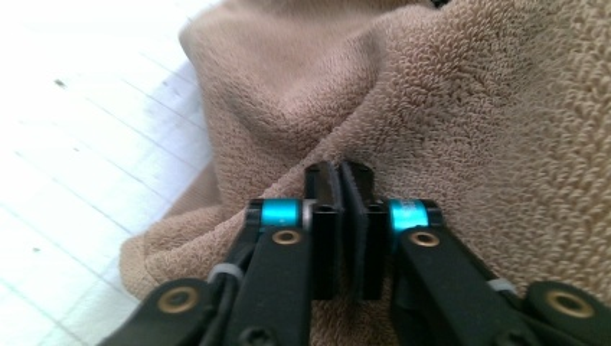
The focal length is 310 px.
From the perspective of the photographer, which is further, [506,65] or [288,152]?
[288,152]

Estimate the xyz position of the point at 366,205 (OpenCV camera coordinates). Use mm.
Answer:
(16, 8, 82)

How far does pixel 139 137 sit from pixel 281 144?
0.08m

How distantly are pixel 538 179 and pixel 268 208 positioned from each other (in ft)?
0.25

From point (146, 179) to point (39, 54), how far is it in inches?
4.08

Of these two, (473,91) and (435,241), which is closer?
(435,241)

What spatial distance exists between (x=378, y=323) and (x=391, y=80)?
74 millimetres

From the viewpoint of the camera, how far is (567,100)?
3.30 inches

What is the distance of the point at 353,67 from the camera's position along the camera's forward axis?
11.6 cm

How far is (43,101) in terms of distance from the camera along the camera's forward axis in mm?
158

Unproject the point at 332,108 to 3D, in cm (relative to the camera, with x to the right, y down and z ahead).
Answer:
(0.9, -2.3, 11.1)

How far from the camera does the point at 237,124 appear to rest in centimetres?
12.1

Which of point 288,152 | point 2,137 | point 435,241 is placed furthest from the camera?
point 2,137

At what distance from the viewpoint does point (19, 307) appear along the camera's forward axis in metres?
0.12

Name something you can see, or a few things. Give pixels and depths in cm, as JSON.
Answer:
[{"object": "towel", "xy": [467, 108], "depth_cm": 9.7}]

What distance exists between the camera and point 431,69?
9.4 cm

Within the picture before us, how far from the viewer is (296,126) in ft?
0.37

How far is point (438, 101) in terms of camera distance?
0.319 ft
